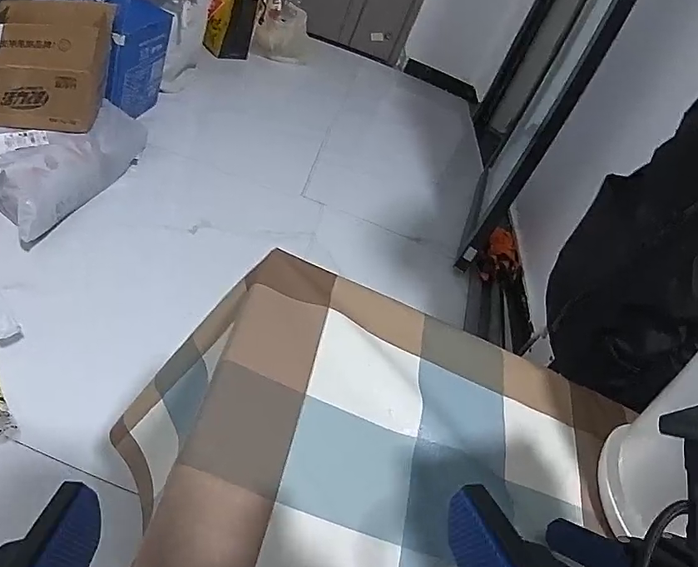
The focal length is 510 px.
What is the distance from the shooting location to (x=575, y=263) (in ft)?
2.149

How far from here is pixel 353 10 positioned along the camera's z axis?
215.7 cm

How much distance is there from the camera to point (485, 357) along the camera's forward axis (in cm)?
33.1

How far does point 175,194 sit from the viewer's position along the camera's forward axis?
1.006 metres

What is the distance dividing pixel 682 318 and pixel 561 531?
0.340 metres

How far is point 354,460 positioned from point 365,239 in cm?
91.4

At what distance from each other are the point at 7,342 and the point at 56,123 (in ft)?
1.417

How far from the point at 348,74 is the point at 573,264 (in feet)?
5.090

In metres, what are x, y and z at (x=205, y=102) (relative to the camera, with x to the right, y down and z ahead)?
(-0.384, -0.522, 1.352)

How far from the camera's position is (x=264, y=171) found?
3.893 ft

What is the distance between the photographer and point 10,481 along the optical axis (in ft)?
1.624

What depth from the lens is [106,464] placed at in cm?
56.9

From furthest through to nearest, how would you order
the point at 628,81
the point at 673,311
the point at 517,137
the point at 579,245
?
the point at 517,137 > the point at 628,81 > the point at 579,245 > the point at 673,311

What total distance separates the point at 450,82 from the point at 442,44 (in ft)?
0.625

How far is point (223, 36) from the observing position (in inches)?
62.74

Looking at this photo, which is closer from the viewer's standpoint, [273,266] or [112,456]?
[273,266]

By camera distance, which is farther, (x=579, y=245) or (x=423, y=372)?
(x=579, y=245)

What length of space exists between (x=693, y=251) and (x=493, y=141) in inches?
61.60

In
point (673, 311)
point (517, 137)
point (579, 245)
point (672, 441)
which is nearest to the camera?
point (672, 441)

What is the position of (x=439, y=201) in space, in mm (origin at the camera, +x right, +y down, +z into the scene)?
(254, -230, 1407)

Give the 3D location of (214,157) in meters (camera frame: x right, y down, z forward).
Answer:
(-0.306, -0.303, 1.156)

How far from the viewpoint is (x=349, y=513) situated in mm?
213

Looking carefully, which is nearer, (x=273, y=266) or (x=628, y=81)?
(x=273, y=266)
